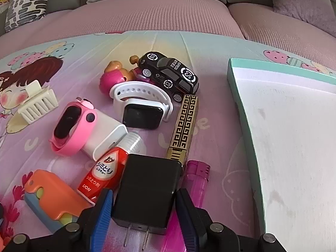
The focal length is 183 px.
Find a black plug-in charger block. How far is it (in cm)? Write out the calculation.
Position in the image: (147, 190)
Edge pixels: (116, 193), (171, 209)
Apparent span = √((171 − 116)² + (209 − 193)²) = 57 px
True span ≈ 3.9 cm
Depth = focal length × true span ÷ apparent span = 183 × 3.9 ÷ 57 = 12.5 cm
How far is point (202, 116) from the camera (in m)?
0.18
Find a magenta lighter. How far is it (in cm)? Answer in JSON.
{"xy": [193, 178], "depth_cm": 13.6}
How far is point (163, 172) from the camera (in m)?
0.13
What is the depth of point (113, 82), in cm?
18.6
